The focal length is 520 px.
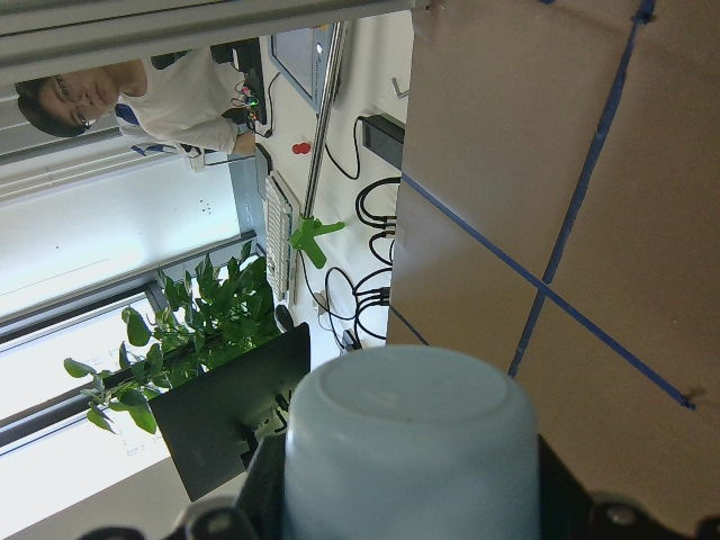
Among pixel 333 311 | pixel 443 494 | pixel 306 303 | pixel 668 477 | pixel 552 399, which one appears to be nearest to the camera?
pixel 443 494

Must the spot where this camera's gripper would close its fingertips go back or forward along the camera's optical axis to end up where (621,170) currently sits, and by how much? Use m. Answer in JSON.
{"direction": "forward", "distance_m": 0.245}

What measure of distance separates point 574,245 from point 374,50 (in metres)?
0.435

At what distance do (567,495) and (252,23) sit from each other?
0.411 metres

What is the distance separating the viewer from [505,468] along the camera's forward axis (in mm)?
105

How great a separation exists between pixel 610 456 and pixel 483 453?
1.663 ft

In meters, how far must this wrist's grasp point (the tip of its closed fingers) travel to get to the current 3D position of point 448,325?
0.552

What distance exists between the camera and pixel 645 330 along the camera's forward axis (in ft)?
1.438

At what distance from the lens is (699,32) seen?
324 millimetres

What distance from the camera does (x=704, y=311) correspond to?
0.387 meters

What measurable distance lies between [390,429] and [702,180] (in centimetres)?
35.1

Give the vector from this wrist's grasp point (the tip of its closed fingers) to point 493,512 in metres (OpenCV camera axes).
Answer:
(0.014, -0.010, -0.057)

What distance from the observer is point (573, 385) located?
538 mm

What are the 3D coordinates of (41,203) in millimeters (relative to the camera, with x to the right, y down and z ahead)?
(-1945, -406, 3158)

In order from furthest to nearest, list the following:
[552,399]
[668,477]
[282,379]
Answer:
[282,379] → [552,399] → [668,477]

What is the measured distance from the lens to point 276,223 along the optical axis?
1313 mm

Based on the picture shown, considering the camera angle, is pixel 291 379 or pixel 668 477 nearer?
pixel 668 477

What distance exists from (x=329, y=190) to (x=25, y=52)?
704 mm

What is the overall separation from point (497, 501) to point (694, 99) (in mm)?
342

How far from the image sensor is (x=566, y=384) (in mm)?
545

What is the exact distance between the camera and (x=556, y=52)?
0.415 meters

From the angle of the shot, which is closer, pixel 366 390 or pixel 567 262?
pixel 366 390

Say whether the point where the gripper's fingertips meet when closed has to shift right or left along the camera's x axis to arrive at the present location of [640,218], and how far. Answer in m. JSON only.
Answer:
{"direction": "right", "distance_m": 0.204}

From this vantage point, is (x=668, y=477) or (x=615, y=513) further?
(x=668, y=477)

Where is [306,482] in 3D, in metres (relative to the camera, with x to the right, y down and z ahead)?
(-0.012, 0.044, 0.109)

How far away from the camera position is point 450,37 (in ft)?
1.662

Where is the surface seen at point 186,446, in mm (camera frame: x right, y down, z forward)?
(-345, 345, 1025)
